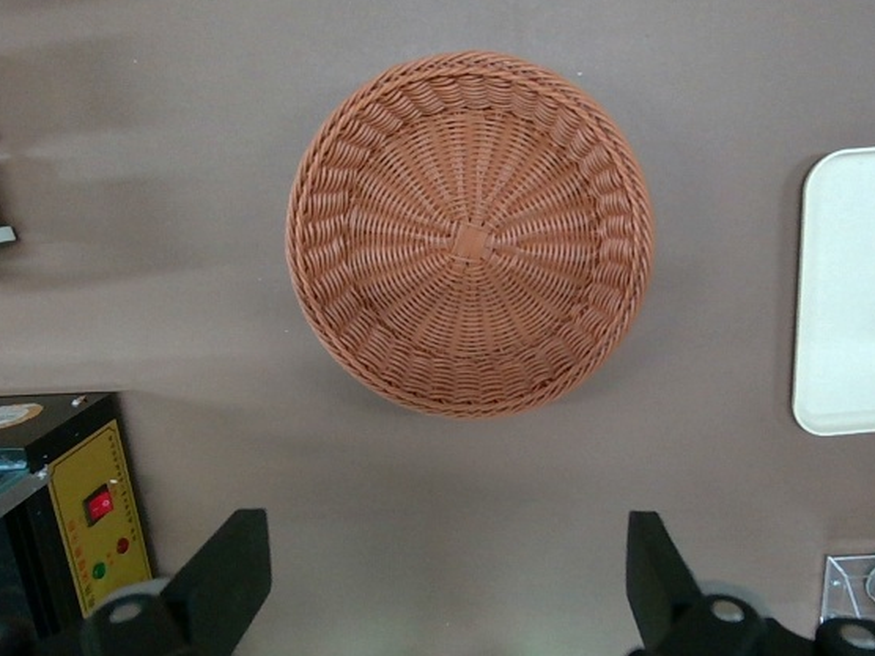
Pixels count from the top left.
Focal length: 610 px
Query: Find the depth of the basket at (468, 235). (in centimetres)
Result: Approximately 53cm.
Query: Gripper vs the basket at (468, 235) in the camera picture: move up or move down to point straight at it?
Result: Up.
